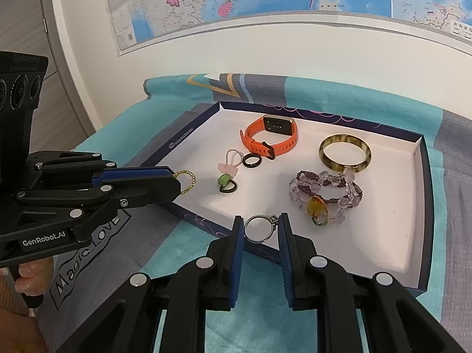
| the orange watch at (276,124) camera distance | 276 mm |
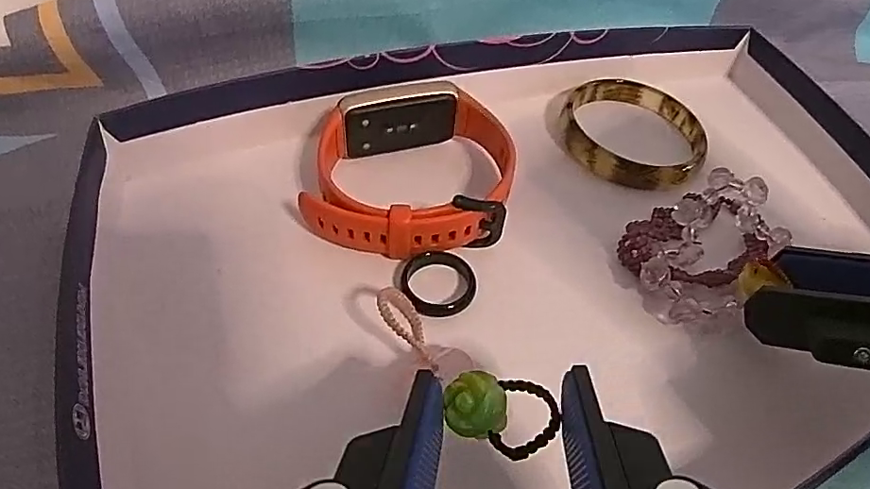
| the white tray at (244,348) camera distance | 149 mm |
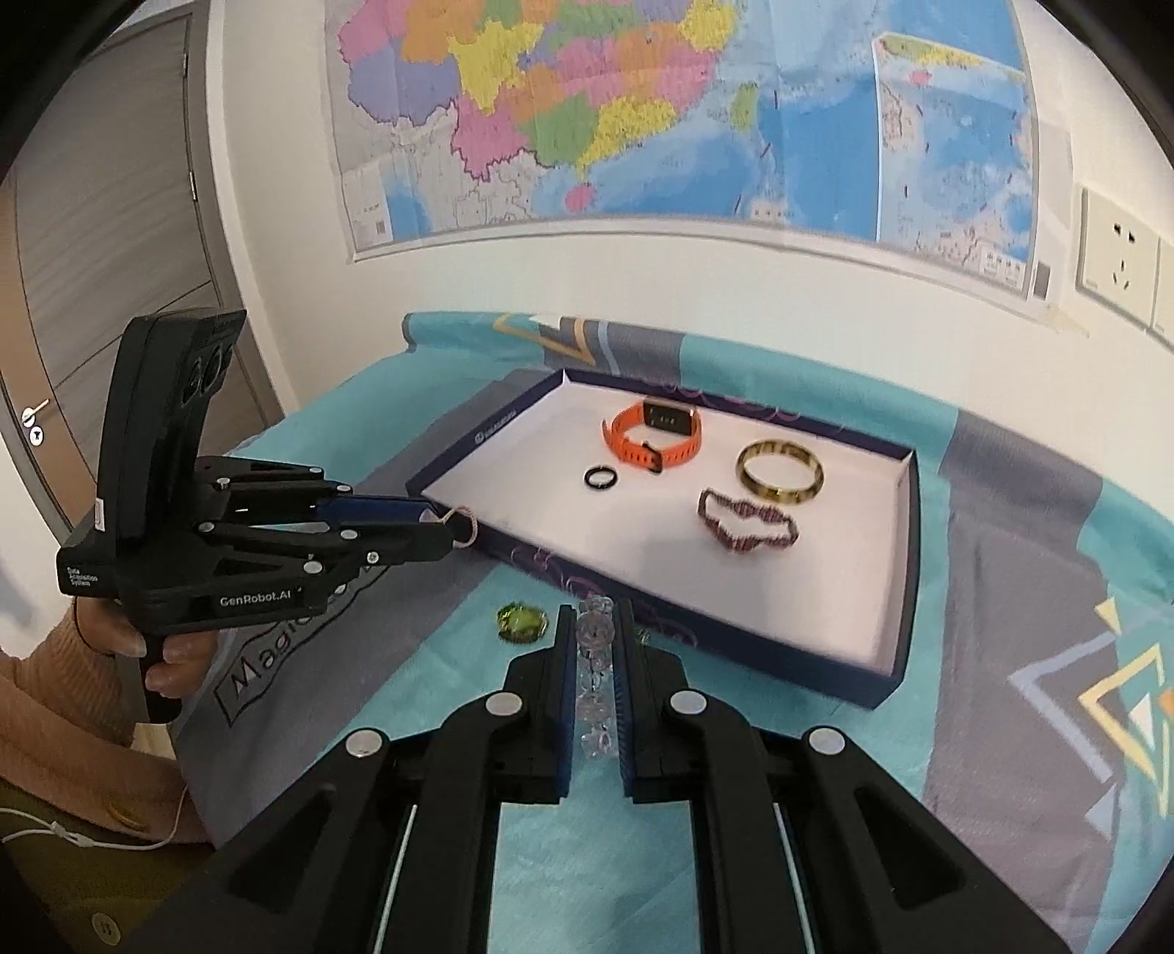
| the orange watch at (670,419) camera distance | 329 mm |
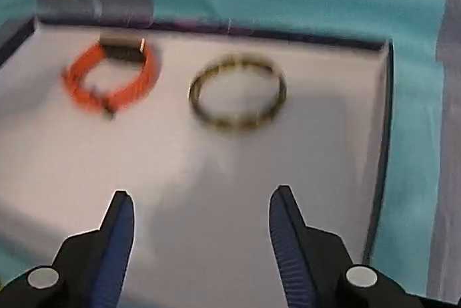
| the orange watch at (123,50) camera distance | 295 mm |
